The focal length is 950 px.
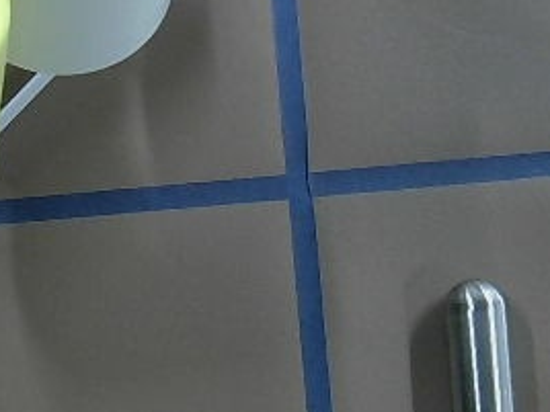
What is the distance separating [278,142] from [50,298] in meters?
0.109

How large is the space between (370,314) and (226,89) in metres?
0.106

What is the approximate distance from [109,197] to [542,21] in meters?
0.184

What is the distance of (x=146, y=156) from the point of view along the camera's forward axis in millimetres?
378

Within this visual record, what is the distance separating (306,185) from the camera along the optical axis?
1.249ft

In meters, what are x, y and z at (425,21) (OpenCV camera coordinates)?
(0.059, -0.072, 0.389)

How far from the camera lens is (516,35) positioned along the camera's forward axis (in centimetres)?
39.0

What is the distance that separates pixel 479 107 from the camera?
387mm

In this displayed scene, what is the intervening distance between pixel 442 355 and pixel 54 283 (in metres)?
0.155

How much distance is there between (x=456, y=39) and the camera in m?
0.389

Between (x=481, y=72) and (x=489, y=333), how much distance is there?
103mm

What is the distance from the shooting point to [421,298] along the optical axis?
379 mm

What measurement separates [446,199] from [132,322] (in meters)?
0.132

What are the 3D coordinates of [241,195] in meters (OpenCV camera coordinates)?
(-0.013, -0.004, 0.379)

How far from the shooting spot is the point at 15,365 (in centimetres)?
36.7

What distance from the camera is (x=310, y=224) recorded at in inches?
14.92

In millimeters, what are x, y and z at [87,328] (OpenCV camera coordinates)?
(-74, 48, 370)

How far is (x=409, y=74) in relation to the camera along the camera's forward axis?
1.268 feet
